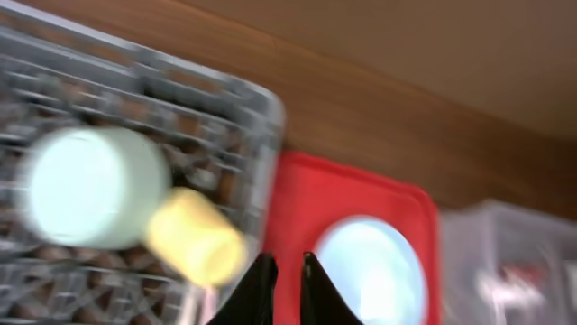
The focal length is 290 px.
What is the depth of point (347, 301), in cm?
39.4
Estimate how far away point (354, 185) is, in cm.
45.2
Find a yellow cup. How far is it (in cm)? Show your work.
Pixel: (191, 236)
Endpoints: (159, 209), (239, 271)
Apparent span = sqrt((239 - 159)**2 + (271 - 209)**2) = 101 px
True span ~ 9.4 cm
Depth = focal length * true span / apparent span = 290 * 9.4 / 101 = 27.0 cm
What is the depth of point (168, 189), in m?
0.286
